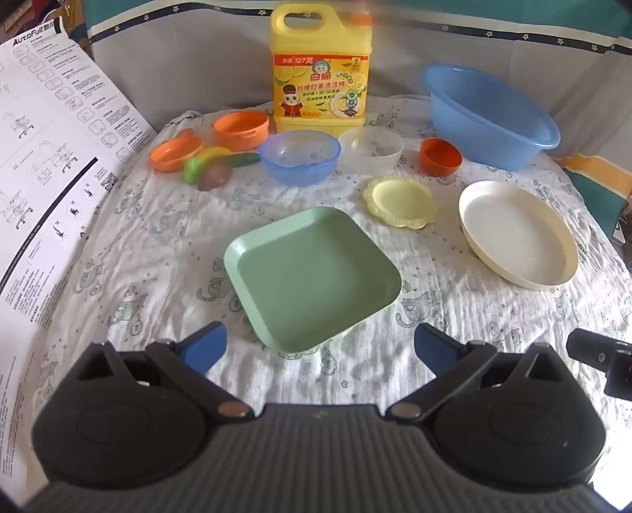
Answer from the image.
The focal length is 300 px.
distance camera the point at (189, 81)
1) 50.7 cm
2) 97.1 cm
1

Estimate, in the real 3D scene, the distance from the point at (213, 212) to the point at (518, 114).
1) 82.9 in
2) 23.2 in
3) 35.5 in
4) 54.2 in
2

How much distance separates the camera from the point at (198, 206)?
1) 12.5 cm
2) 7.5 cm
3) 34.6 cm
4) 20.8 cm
3

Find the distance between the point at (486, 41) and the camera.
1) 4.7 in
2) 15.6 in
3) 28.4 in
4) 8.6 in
2

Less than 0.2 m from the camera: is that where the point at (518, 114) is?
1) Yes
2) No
2

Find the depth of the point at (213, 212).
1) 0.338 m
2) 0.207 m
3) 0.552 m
1

